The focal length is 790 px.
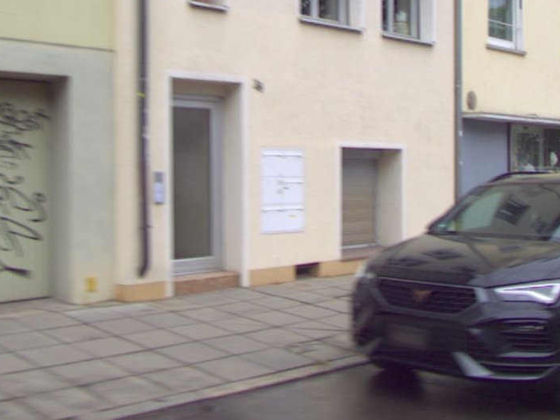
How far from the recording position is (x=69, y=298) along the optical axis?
814 centimetres

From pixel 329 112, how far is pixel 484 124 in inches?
167

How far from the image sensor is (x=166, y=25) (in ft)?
28.4

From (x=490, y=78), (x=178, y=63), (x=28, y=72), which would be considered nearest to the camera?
(x=28, y=72)

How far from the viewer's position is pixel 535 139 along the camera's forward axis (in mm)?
16546

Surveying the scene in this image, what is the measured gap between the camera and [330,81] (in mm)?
10677

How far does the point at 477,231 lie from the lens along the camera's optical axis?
260 inches

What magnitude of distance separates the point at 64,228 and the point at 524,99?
31.8ft

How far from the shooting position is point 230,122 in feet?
31.9

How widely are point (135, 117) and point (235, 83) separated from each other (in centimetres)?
167

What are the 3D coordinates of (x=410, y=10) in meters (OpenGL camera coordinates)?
(2.05, 3.05, -12.65)

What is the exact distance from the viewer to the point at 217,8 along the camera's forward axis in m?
9.17

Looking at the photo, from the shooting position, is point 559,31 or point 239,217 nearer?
point 239,217

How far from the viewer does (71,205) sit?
8.07 m

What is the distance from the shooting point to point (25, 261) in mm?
8099

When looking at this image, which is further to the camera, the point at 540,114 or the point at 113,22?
the point at 540,114

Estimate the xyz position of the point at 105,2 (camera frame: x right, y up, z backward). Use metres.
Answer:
(-1.86, 2.13, -8.23)

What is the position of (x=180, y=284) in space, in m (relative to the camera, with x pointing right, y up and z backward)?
(-1.14, -0.81, -8.98)

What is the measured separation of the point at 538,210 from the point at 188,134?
16.5ft

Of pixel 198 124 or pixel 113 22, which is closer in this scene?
pixel 113 22

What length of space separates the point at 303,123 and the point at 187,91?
5.81ft

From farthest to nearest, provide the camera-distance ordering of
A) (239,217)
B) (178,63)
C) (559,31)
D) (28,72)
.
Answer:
(559,31)
(239,217)
(178,63)
(28,72)

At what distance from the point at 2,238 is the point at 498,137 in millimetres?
9293
